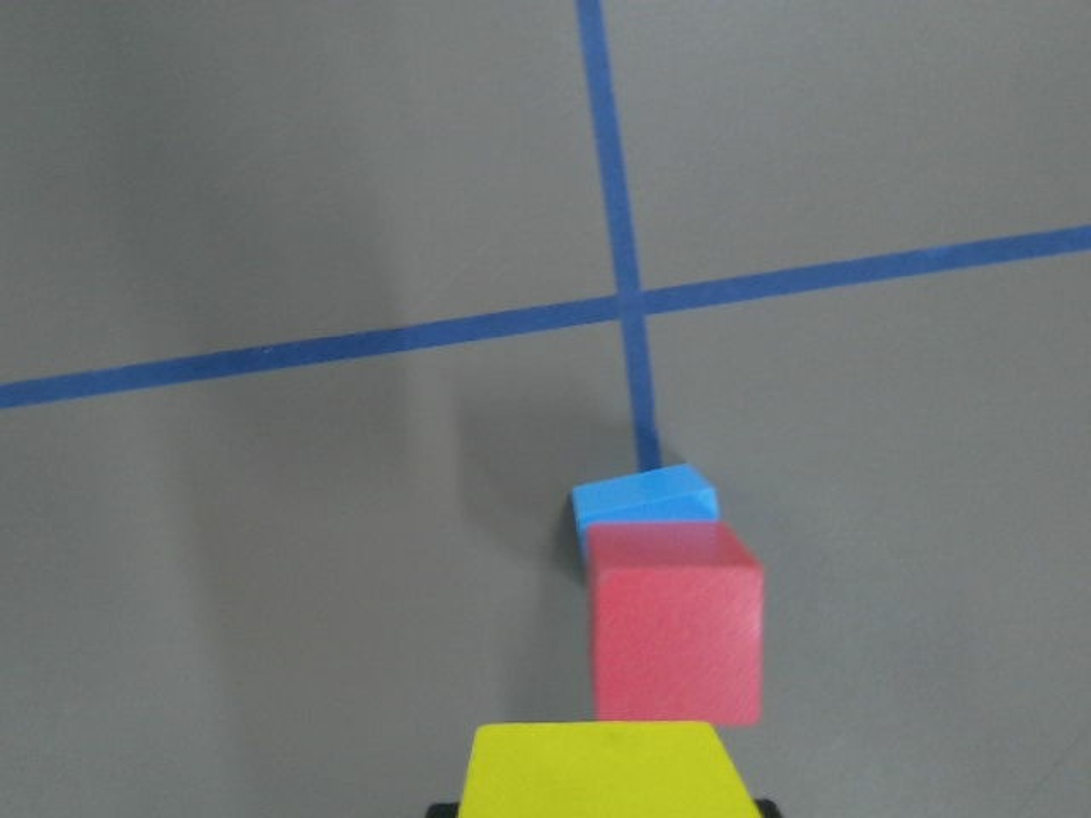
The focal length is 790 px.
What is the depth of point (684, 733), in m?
0.151
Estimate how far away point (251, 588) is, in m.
0.332
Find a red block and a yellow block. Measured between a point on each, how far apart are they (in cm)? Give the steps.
Red block: at (674, 622), depth ~ 24.0 cm
Yellow block: at (595, 769), depth ~ 14.2 cm
Offset across the image ~ 3.0 cm
Depth offset = 24.0 - 14.2 = 9.8 cm
Distance = sqrt(offset across the image**2 + depth offset**2) = sqrt(3.0**2 + 9.8**2) = 10.2 cm
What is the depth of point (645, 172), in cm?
31.5
